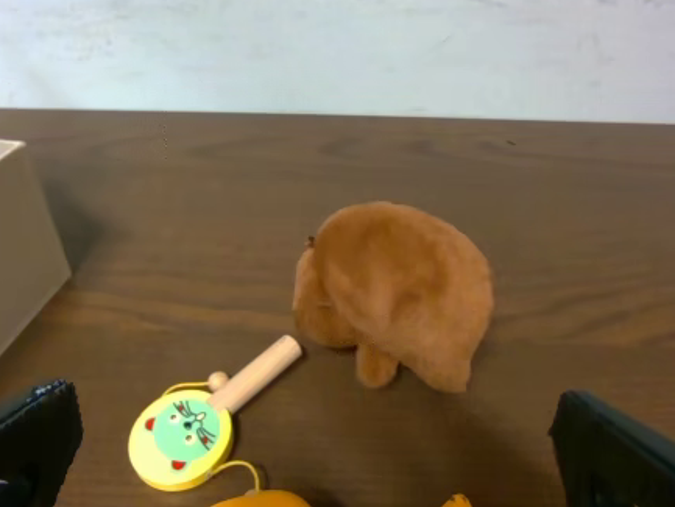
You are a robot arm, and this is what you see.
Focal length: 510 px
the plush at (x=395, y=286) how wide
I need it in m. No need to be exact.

0.11 m

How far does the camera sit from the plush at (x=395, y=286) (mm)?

245 mm

